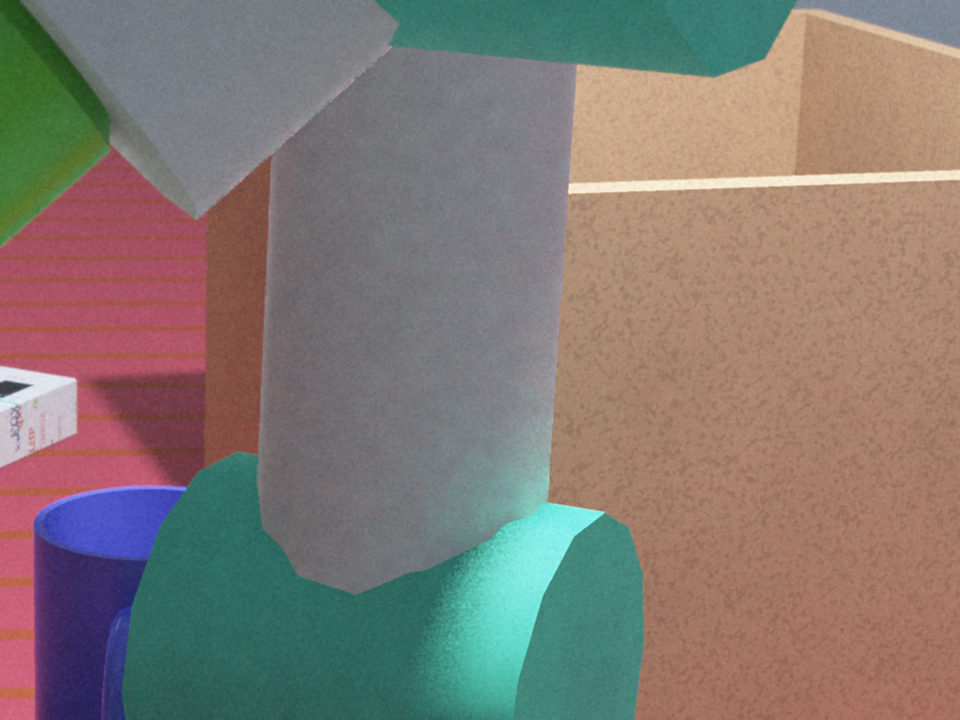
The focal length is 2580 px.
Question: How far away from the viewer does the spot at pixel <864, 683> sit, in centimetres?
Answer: Roughly 85.7 centimetres.

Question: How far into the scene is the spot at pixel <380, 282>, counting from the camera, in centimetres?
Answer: Roughly 64.4 centimetres.

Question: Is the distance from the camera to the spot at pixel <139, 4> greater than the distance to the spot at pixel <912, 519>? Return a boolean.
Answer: False

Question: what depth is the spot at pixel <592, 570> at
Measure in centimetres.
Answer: Roughly 67.9 centimetres.

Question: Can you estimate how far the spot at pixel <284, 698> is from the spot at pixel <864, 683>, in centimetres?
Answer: Roughly 26.6 centimetres.

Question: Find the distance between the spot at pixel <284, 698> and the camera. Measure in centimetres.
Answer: Roughly 66.1 centimetres.

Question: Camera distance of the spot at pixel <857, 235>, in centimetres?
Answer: Roughly 81.3 centimetres.

